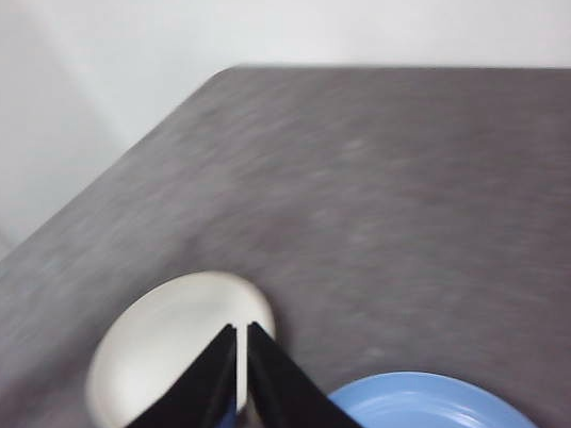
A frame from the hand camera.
Query: alignment move for the white plate near [168, 352]?
(A) 77 millimeters to the right, 245 millimeters down
(B) 77 millimeters to the left, 245 millimeters down
(C) 77 millimeters to the right, 245 millimeters up
(D) 77 millimeters to the left, 245 millimeters up
Result: B
Query: Check: the blue plate near [443, 423] lies to the left of the end effector?
(A) Yes
(B) No
Result: B
Query: what depth is the white plate near [168, 352] at
(A) 518 millimeters
(B) 876 millimeters
Result: A
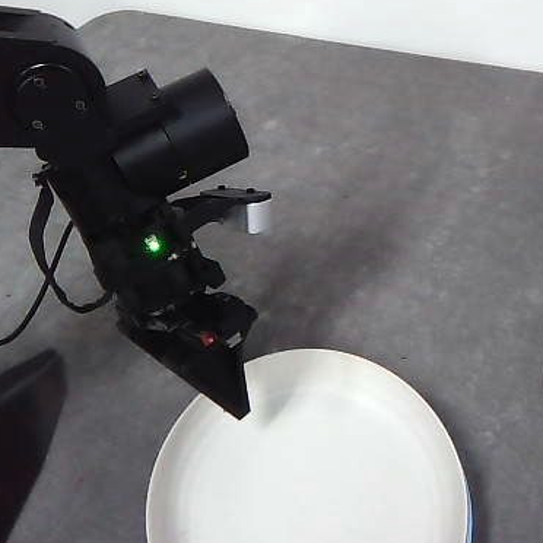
Query: what depth is the white plate near [308, 476] at
(A) 452 millimeters
(B) 70 millimeters
(C) 243 millimeters
(D) 130 millimeters
Result: A
